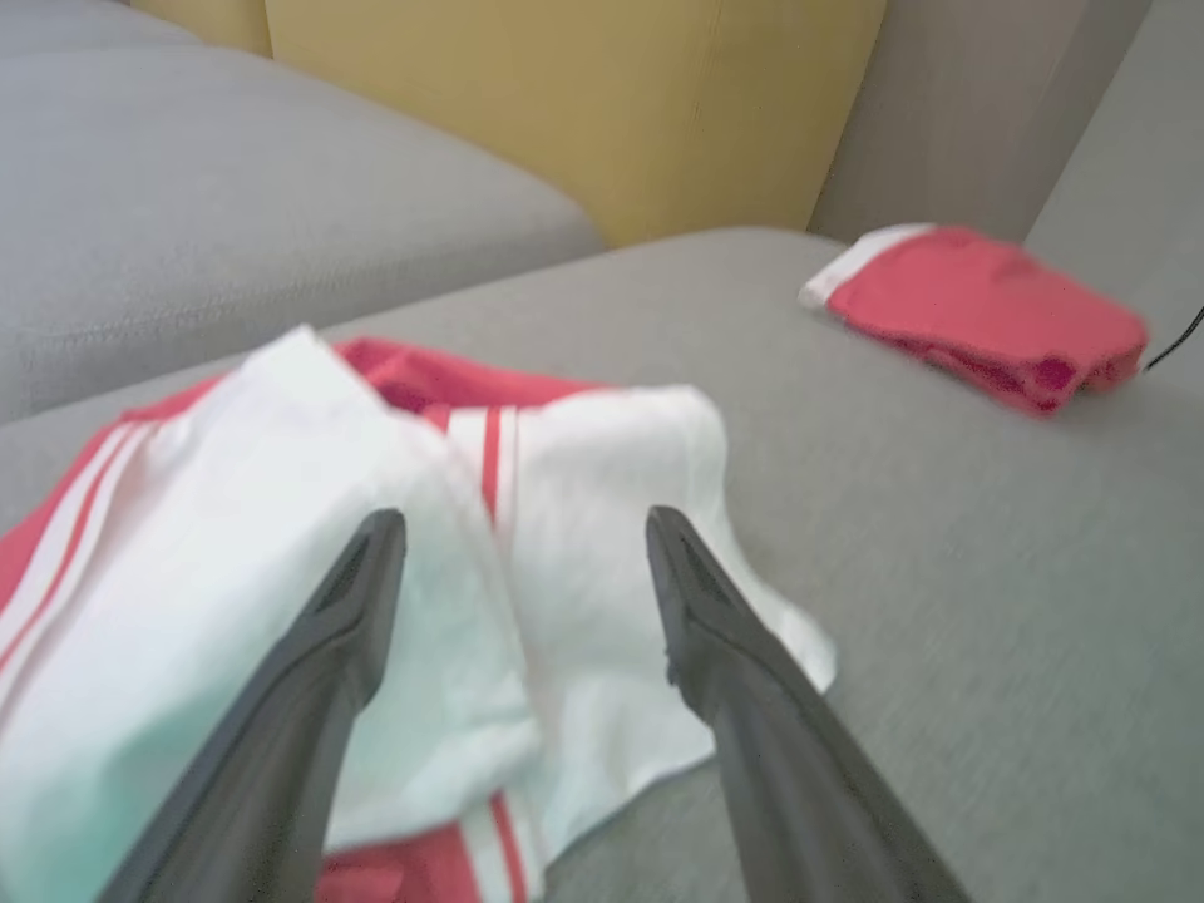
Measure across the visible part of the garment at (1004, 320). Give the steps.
Physical span ~ 17.0 cm
Endpoints: (852, 246), (1124, 380)
Apparent span = sqrt((1124 - 852)**2 + (380 - 246)**2) = 303 px
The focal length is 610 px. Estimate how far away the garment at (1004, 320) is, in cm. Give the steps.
Distance = focal length * physical span / apparent span = 610 * 17.0 / 303 = 34.2 cm
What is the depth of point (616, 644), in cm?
15.2
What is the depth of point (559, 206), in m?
0.624
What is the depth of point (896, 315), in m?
0.349
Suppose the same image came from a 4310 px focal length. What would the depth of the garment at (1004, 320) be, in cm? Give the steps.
Distance = focal length * physical span / apparent span = 4310 * 17.0 / 303 = 241.8 cm
